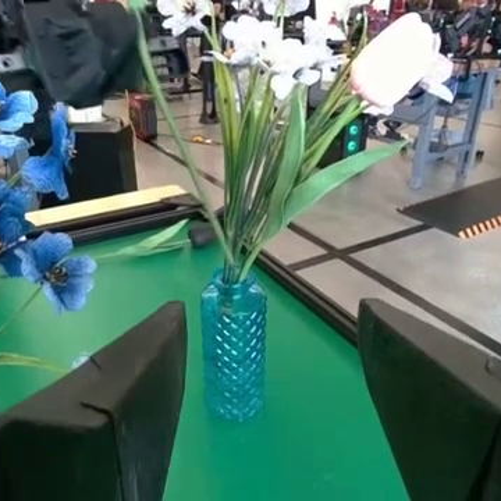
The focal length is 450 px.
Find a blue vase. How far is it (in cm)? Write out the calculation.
Pixel: (234, 301)
Endpoints: (203, 345), (265, 345)
Apparent size = 265 - 203 = 62 px
Actual size ≈ 5.1 cm
Depth = focal length · actual size / apparent size = 450 · 5.1 / 62 = 37.0 cm
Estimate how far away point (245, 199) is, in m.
0.31
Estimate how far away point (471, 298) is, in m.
2.01
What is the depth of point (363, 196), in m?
3.08
